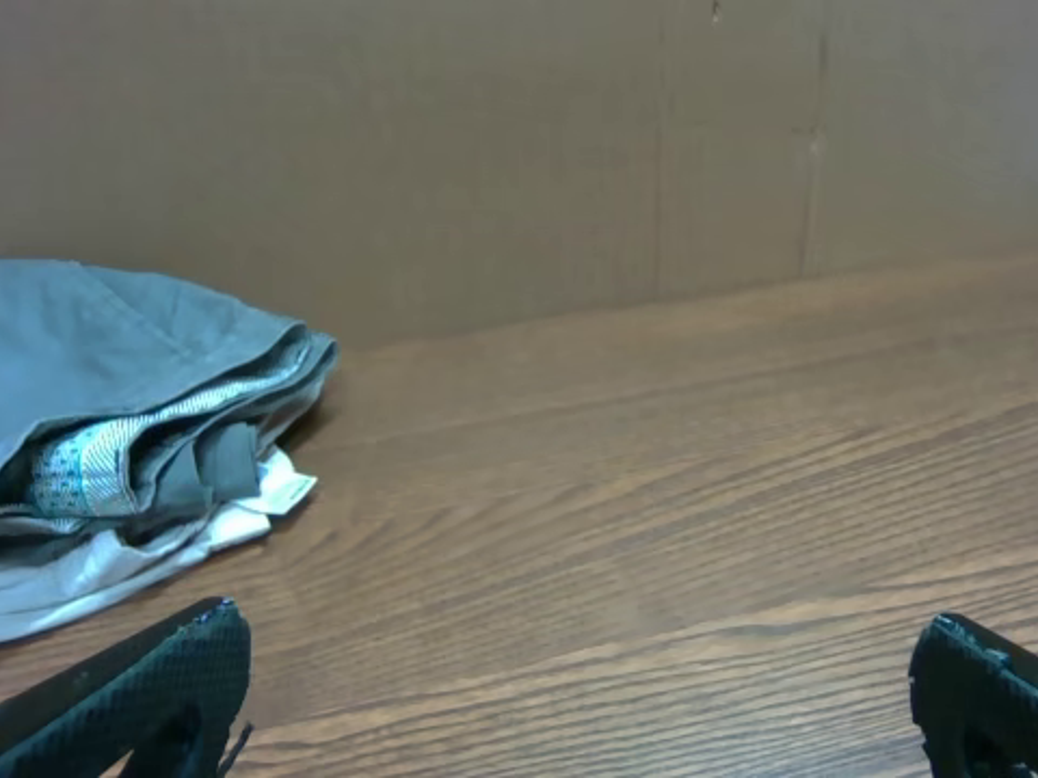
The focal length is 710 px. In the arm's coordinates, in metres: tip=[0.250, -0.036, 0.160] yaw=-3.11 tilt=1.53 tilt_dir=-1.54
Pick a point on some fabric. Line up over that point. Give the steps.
Fabric: at (81, 374)
Spot straight below the gripper: below the image
Offset right in the image ~ -0.302 m
Offset up in the image ~ 0.296 m
Image right, in the arm's axes = (cos(yaw), sin(yaw)) = (cos(-3.11), sin(-3.11)) = (-1.000, -0.032)
Image up, in the arm's axes = (-sin(yaw), cos(yaw)) = (0.032, -1.000)
Move = offset right * image right + offset up * image up = -0.302 * (-1.000, -0.032) + 0.296 * (0.032, -1.000) = (0.311, -0.286) m
Goal = tip + move = (0.250, -0.036) + (0.311, -0.286) = (0.561, -0.322) m
Distance to move = sqrt(0.311**2 + (-0.286)**2) = 0.423 m
Already lined up (within 0.02 m)? 0.423 >= 0.02, so no
